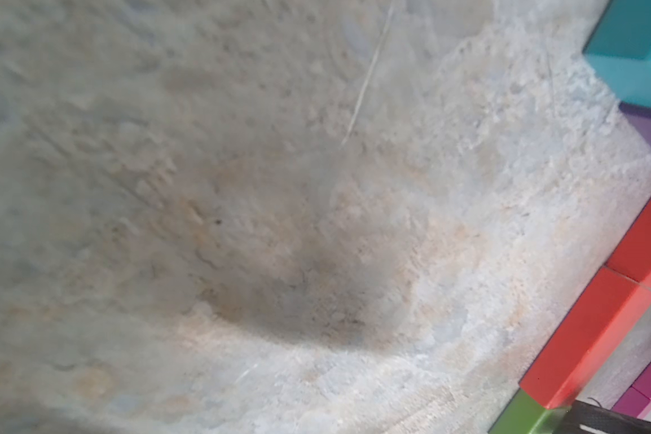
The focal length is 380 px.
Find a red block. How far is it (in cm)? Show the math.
Position in the image: (614, 302)
Endpoints: (538, 403), (630, 280)
Size in pixels = sqrt((630 - 538)^2 + (403 - 280)^2) = 154 px
Actual size: about 5.9 cm
Depth = focal length * actual size / size in pixels = 380 * 5.9 / 154 = 14.6 cm
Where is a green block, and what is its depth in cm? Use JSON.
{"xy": [524, 427], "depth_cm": 17.1}
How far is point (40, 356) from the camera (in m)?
0.060
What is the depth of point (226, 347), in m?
0.078
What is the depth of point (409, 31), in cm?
6.5
